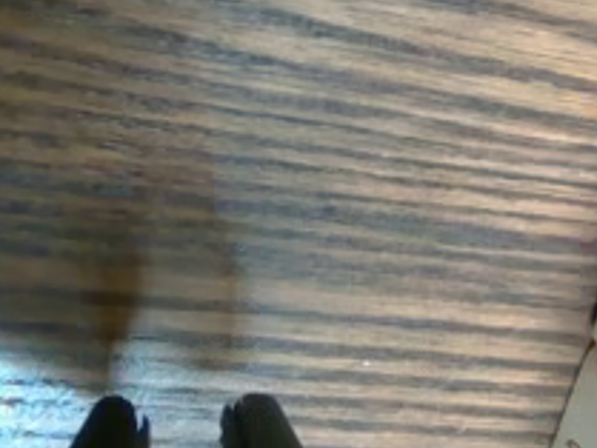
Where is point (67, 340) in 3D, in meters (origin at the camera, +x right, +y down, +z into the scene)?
(-0.025, 0.012, 0.099)

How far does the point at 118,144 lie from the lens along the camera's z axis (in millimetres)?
89

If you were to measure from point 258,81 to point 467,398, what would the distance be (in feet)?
0.17

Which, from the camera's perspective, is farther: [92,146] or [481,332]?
[481,332]

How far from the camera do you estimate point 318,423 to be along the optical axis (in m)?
0.12

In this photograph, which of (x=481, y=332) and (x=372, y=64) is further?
(x=481, y=332)

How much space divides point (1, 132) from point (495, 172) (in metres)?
0.05

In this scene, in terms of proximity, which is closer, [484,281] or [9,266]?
[9,266]

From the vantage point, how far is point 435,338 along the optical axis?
115 millimetres

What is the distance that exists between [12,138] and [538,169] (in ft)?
0.19

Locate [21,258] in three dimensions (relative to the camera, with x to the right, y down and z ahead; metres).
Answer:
(-0.028, 0.004, 0.092)

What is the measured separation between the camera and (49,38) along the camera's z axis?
82mm

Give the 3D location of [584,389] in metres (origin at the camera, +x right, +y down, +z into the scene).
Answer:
(0.035, 0.020, 0.123)

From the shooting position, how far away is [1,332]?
0.10m

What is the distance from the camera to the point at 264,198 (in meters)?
0.10

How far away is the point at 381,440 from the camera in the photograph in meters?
0.12

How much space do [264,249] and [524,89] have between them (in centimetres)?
3.2

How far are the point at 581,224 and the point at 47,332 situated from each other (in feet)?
0.20

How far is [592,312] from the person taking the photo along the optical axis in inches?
4.74

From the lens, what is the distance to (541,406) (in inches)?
4.98

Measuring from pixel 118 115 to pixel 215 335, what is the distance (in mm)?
29
